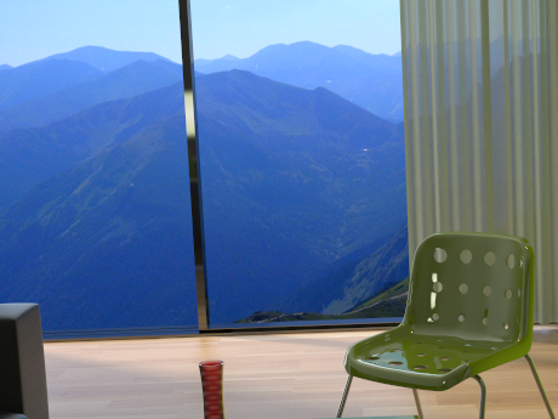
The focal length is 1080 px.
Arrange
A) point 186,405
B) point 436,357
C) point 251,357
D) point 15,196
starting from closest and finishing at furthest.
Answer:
point 436,357
point 186,405
point 251,357
point 15,196

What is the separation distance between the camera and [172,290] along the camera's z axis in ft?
38.8

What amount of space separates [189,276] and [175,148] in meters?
1.40

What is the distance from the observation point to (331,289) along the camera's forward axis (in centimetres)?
1183

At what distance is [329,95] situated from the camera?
1158 cm

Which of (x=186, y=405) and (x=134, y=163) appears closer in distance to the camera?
(x=186, y=405)

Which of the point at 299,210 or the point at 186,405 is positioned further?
the point at 299,210

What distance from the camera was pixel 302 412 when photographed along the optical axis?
166 inches

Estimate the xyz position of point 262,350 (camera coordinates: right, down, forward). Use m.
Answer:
(-0.08, 0.69, 5.24)

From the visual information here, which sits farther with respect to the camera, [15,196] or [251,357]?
[15,196]

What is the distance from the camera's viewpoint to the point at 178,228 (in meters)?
11.8

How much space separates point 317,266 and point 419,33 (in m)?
6.78

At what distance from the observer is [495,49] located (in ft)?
17.0

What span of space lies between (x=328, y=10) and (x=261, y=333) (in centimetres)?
654

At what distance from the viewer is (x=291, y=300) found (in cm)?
1187

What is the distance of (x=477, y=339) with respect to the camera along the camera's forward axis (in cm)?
347

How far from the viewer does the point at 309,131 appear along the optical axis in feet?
38.2

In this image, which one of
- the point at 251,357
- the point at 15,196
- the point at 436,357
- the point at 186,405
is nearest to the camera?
the point at 436,357

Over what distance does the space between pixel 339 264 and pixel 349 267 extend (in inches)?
5.0

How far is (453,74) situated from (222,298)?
23.0ft

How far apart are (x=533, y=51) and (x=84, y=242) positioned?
731 cm

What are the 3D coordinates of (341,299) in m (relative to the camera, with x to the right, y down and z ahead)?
(0.69, 0.99, 11.83)

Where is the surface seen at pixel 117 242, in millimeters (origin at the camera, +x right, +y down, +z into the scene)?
(-1742, 355, 11694)
